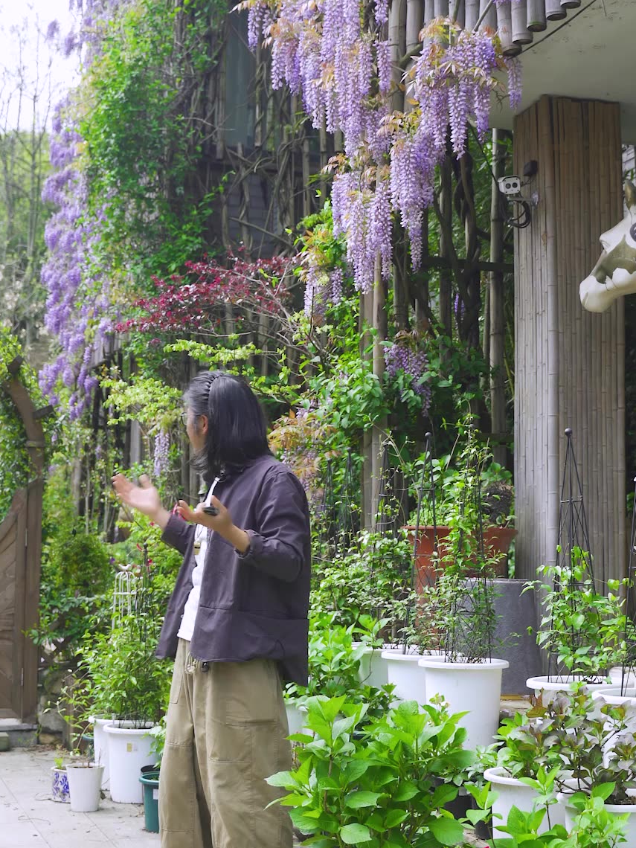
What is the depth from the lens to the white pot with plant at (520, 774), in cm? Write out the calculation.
Edge pixels: (533, 699), (552, 826)
Real size across the view ≈ 33.8 cm
Size in the image = √((552 − 533)² + (826 − 699)²) = 128 px
Focal length ≈ 1240 px
Depth = focal length × real size / size in the image = 1240 × 33.8 / 128 = 327.4 cm
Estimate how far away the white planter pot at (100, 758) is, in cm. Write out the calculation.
Edge pixels: (105, 719), (103, 791)
Real size across the view ≈ 37.0 cm
Size in the image = √((105 − 103)² + (791 − 719)²) = 72 px
Depth = focal length × real size / size in the image = 1240 × 37.0 / 72 = 637.2 cm
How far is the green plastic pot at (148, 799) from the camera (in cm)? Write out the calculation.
Edge pixels: (150, 765), (150, 832)
Real size across the view ≈ 29.9 cm
Size in the image = 832 − 765 = 67 px
Depth = focal length × real size / size in the image = 1240 × 29.9 / 67 = 553.4 cm
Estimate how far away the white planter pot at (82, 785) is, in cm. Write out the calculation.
Edge pixels: (84, 765), (84, 812)
Real size across the view ≈ 22.4 cm
Size in the image = 812 − 765 = 47 px
Depth = focal length × real size / size in the image = 1240 × 22.4 / 47 = 591.0 cm
